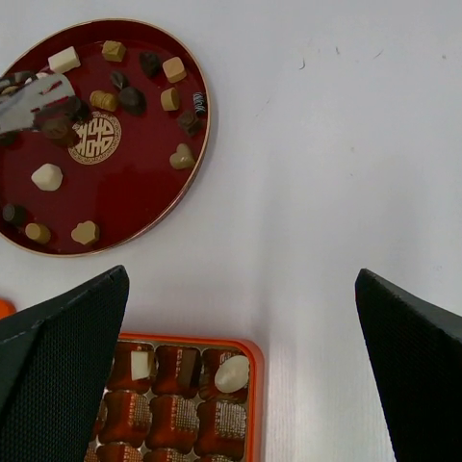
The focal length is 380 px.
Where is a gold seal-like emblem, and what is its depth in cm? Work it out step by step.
Pixel: (98, 134)
Edge pixels: (90, 163), (101, 112)
Size in the image = √((101 - 90)² + (163 - 112)²) = 52 px
True size ≈ 6.6 cm
Distance = focal length × true size / size in the image = 380 × 6.6 / 52 = 48.2 cm
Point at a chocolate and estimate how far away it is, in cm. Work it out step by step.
Pixel: (133, 101)
Edge pixels: (122, 90), (143, 111)
Size in the image = √((143 - 122)² + (111 - 90)²) = 30 px
True size ≈ 3.4 cm
Distance = focal length × true size / size in the image = 380 × 3.4 / 30 = 43.1 cm
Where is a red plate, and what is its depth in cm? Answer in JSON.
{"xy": [126, 192], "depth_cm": 42.5}
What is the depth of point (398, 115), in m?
0.397
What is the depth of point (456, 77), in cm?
39.6
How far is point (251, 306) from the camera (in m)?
0.374
